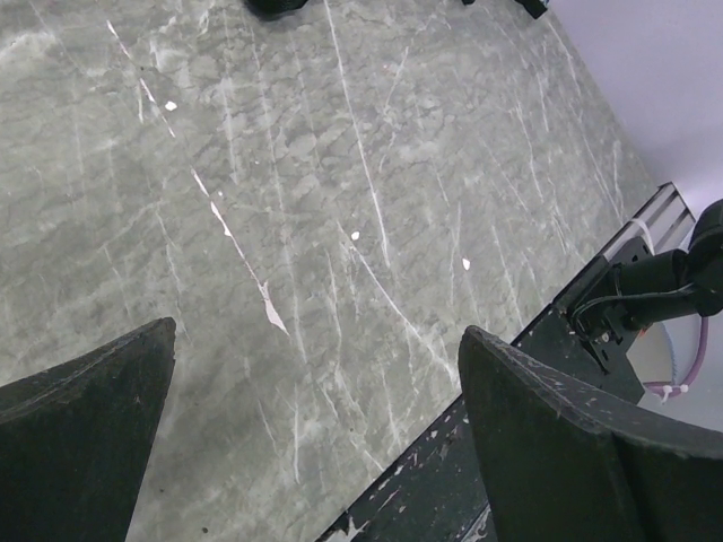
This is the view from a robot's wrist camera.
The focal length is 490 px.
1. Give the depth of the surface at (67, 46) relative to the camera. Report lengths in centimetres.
Roughly 26.1 centimetres.
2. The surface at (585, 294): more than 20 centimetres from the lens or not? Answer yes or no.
yes
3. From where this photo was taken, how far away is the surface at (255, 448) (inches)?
It's about 10.0 inches away.
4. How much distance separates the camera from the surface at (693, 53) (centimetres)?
Somewhere near 62.9 centimetres.
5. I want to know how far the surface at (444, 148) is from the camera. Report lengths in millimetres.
It's about 430 millimetres away.
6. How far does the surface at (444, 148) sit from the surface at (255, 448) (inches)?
Best guess: 11.7 inches.
